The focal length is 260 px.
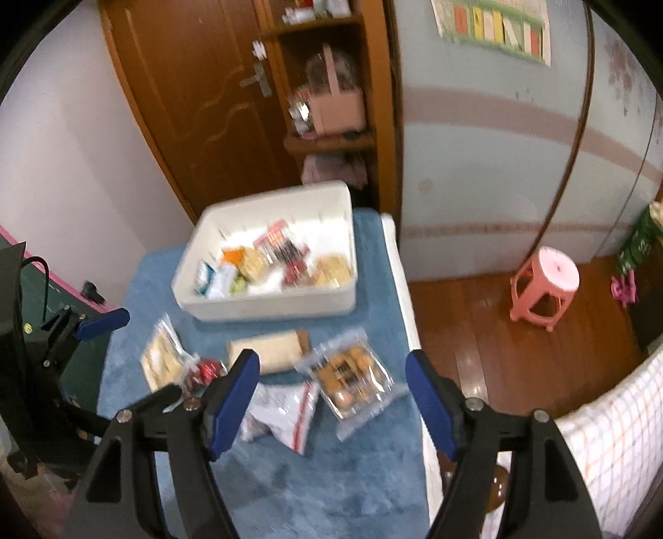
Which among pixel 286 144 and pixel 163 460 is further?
pixel 286 144

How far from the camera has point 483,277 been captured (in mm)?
1167

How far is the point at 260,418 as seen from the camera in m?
0.268

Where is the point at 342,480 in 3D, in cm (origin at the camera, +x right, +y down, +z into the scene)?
(1.3, 25.0, 25.6)

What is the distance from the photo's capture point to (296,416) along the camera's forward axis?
27.6 cm

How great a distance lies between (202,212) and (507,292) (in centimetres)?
197.7

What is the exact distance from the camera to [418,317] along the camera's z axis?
3.635ft

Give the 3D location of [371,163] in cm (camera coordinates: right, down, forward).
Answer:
(14.1, -43.9, 83.1)

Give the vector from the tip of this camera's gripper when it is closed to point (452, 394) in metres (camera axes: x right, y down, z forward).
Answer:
(0.045, 0.005, -0.046)

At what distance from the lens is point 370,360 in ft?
1.033

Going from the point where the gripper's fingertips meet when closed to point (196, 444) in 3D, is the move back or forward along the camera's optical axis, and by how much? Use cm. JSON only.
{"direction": "back", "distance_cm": 7.0}

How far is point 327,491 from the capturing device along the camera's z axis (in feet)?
0.816

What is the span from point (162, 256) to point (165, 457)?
0.507 metres

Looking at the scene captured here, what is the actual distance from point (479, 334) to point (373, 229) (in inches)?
33.44

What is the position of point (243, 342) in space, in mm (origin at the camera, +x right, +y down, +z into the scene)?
(-140, 89, 375)

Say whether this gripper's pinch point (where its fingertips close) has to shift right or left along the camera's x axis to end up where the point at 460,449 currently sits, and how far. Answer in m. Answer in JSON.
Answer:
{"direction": "right", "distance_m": 0.040}

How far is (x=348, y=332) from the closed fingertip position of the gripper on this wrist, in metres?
0.226

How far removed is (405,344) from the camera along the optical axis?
35.5 centimetres

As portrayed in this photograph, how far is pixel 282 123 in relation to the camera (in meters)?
1.122

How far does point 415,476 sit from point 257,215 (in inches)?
21.76

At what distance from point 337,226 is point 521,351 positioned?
1.042 metres

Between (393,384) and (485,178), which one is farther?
(485,178)

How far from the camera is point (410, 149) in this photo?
2.122 ft

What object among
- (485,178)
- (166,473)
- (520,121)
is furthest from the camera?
(485,178)

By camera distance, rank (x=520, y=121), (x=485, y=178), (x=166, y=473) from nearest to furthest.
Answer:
(x=166, y=473), (x=520, y=121), (x=485, y=178)

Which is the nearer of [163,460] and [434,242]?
[163,460]

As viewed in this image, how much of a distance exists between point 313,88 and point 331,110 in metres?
0.098
